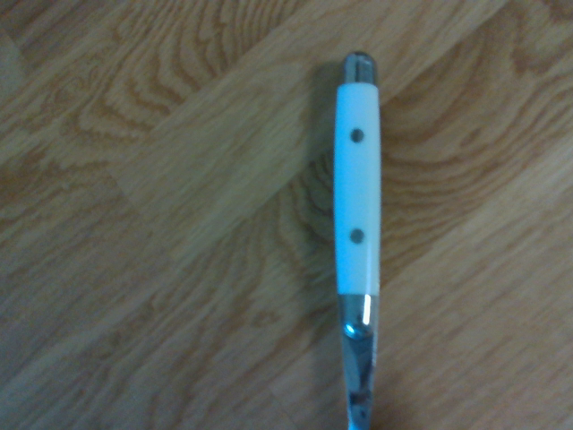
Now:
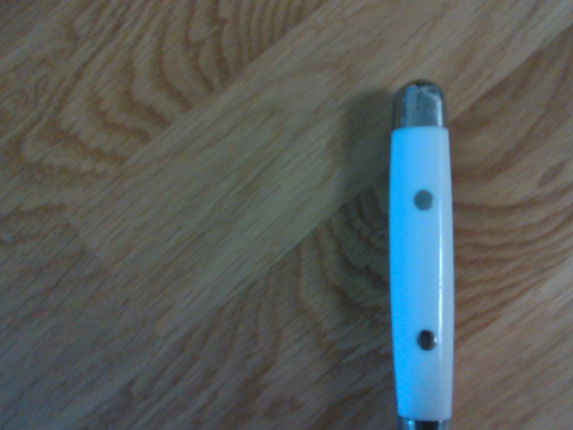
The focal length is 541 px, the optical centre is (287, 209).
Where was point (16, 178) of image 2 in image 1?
[71, 143]
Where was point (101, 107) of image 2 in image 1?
[135, 89]
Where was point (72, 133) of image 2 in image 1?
[114, 108]
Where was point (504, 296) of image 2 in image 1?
[434, 232]
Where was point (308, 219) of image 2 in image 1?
[285, 173]
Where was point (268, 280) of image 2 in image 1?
[254, 219]
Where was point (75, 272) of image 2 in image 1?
[113, 212]
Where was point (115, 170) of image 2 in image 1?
[142, 137]
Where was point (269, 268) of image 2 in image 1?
[256, 210]
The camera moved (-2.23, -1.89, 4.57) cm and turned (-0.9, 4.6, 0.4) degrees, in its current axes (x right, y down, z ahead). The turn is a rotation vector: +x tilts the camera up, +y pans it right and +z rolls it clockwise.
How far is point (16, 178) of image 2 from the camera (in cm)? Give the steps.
Same point in image 1: (71, 143)
Lens distortion: small
Corrected for the turn = (71, 143) rotated by (0.9, -4.6, -0.4) degrees = (18, 133)
Shift in y = 133 - 178 = -45 px
Pixels from centre = 133 - 209 = -76 px
Depth = (focal length · move down - pixels from centre · move ahead) / shift = (541 · (-1.89) - (-76) · 4.57) / (-45) = (-1022.49 - (-347.32)) / (-45) = -675.17 / (-45) = 15.0 cm
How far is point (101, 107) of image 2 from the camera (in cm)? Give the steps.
Same point in image 1: (135, 89)
Lens distortion: small
Corrected for the turn = (135, 89) rotated by (0.9, -4.6, -0.4) degrees = (85, 78)
Shift in y = 78 - 107 = -29 px
Pixels from centre = 78 - 209 = -131 px
Depth = (focal length · move down - pixels from centre · move ahead) / shift = (541 · (-1.89) - (-131) · 4.57) / (-29) = (-1022.49 - (-598.67)) / (-29) = -423.82 / (-29) = 14.6 cm
